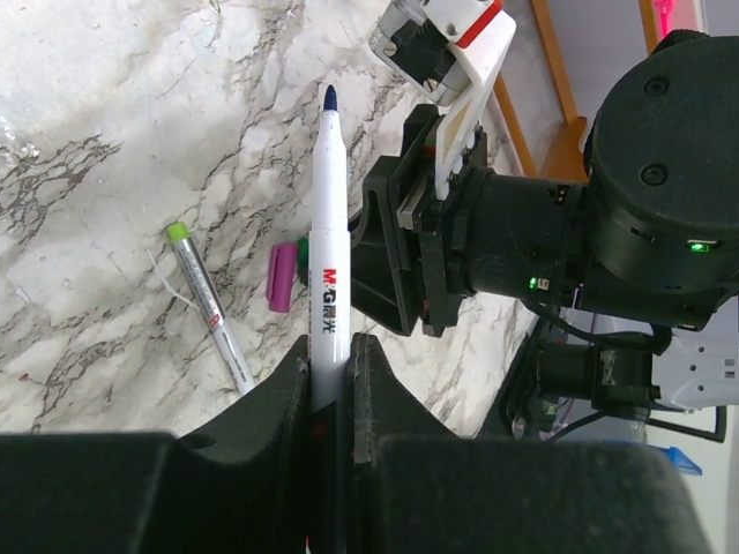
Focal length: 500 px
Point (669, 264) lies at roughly 152 mm from the camera.
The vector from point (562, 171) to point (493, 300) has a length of 196 mm.
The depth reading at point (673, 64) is 138 mm.
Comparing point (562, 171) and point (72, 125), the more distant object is point (562, 171).
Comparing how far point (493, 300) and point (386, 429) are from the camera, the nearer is point (386, 429).
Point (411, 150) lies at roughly 217 mm from the camera.
